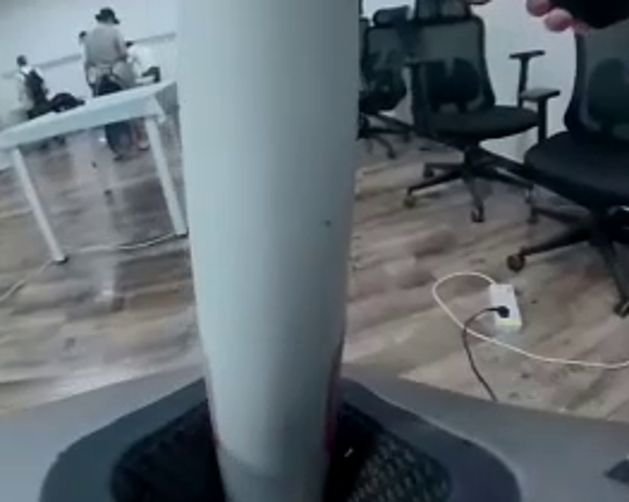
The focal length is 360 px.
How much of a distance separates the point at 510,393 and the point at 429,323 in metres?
0.333

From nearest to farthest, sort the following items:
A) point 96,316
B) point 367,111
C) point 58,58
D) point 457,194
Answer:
point 96,316 → point 457,194 → point 367,111 → point 58,58

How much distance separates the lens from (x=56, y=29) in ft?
13.114

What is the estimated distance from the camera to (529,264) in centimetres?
136.0

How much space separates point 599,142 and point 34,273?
2682 millimetres

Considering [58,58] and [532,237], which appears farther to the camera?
[58,58]

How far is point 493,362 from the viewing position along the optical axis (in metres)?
1.018

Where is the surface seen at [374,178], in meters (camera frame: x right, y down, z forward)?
(0.388, -0.459, 2.273)

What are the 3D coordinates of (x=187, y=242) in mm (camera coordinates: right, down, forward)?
(-652, -32, 1796)

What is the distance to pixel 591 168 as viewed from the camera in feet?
3.306

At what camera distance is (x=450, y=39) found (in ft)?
5.849

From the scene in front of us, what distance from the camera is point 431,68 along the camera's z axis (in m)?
1.825

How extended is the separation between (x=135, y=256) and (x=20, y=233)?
48.38 inches

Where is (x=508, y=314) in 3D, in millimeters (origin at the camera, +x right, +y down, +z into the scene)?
(619, 215, 1120)

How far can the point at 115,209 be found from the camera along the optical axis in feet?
7.424

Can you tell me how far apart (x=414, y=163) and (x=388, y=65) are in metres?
0.859

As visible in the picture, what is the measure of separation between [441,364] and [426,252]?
592 mm

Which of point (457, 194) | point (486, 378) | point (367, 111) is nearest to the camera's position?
point (486, 378)

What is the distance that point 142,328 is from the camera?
1258 millimetres

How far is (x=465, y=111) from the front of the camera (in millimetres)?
1917

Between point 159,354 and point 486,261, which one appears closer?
point 159,354

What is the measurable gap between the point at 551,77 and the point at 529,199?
64.3cm
